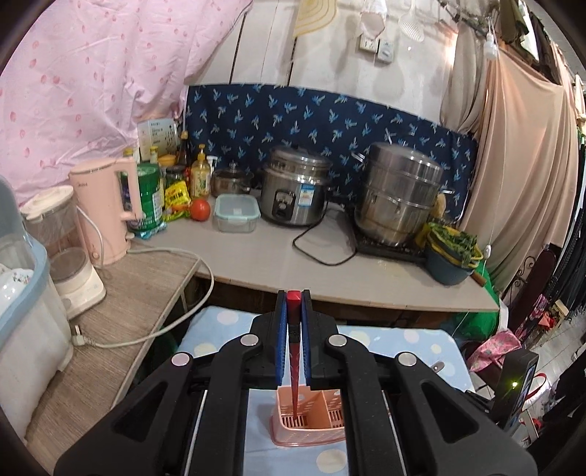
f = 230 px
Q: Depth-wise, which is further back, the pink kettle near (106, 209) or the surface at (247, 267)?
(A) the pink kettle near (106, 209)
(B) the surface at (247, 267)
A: B
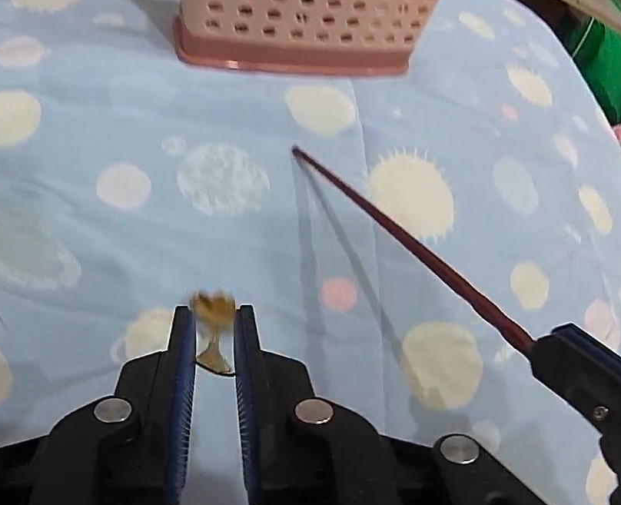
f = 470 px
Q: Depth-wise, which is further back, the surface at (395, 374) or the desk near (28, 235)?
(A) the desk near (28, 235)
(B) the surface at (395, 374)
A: B
